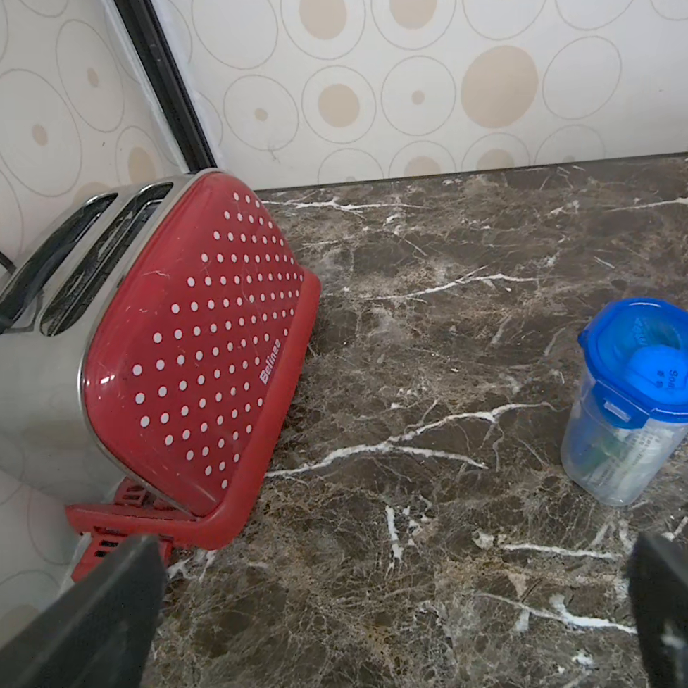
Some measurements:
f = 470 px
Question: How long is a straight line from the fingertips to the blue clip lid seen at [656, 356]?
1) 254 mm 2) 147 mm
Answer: 1

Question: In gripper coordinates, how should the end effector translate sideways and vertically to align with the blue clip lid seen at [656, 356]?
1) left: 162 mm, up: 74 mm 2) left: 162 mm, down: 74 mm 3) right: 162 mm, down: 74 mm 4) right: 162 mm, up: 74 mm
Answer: 3

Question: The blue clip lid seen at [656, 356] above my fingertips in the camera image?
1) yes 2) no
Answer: 1

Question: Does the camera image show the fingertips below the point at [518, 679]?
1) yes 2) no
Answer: 2

